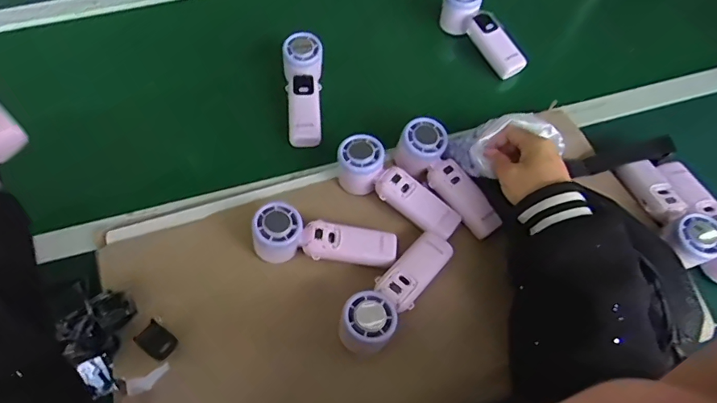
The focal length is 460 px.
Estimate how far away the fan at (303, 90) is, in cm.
63.7
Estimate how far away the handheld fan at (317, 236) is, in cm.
53.1
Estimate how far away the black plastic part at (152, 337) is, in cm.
50.3
